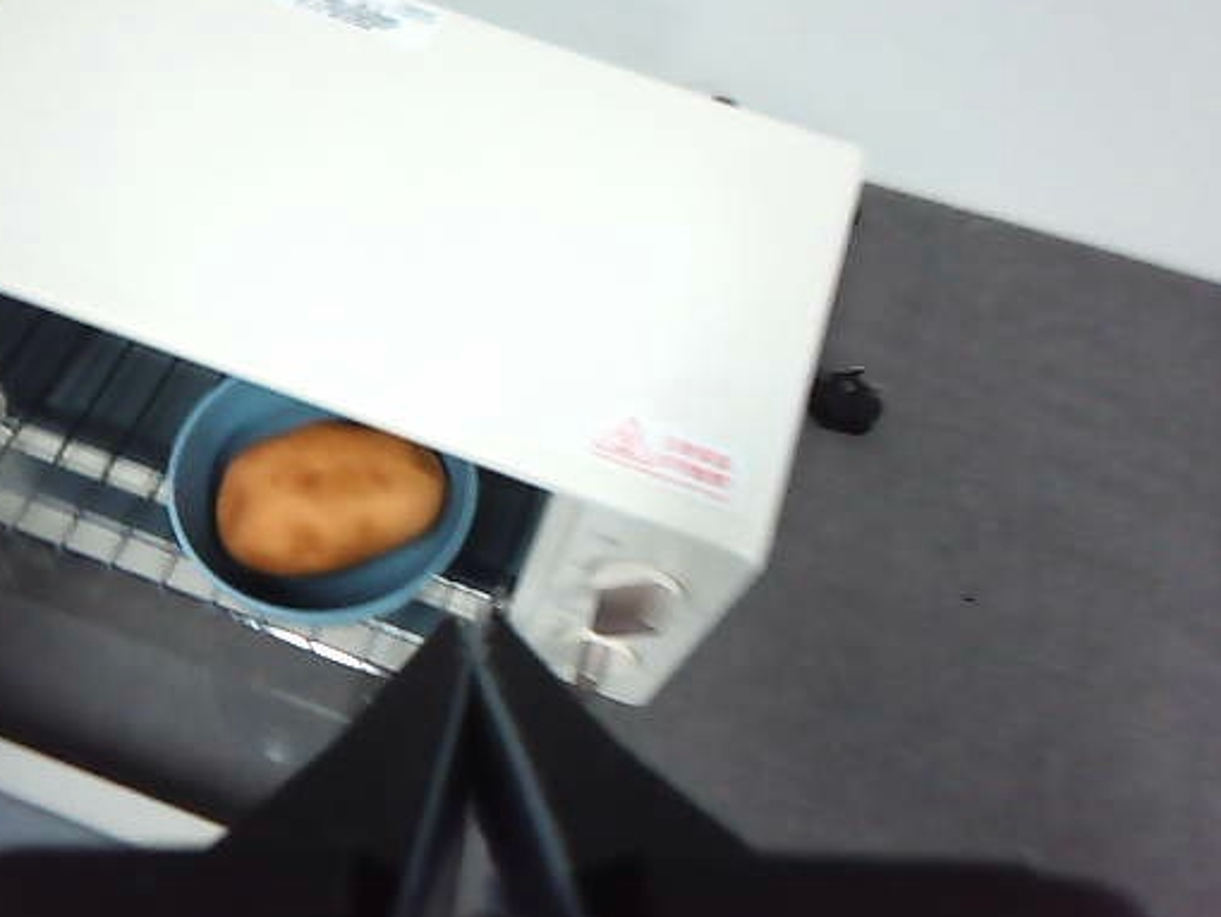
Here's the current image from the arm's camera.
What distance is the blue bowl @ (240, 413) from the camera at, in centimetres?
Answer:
42.7 cm.
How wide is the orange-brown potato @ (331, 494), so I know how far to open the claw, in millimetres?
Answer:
57 mm.
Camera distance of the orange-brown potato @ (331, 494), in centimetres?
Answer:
40.8 cm.
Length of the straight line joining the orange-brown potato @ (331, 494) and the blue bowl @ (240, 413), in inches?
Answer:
2.1 in.
